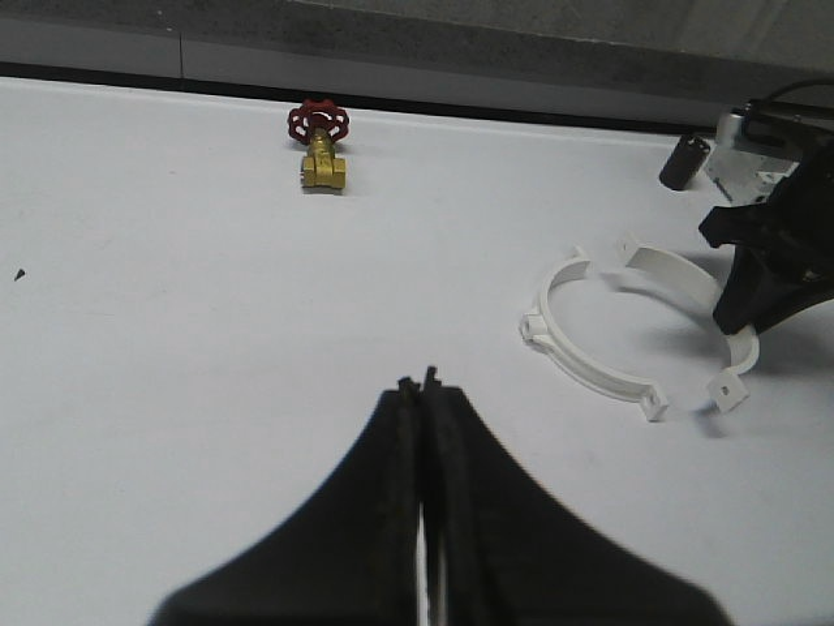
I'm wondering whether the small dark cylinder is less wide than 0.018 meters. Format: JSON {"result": false}
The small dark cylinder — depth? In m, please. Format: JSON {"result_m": 0.612}
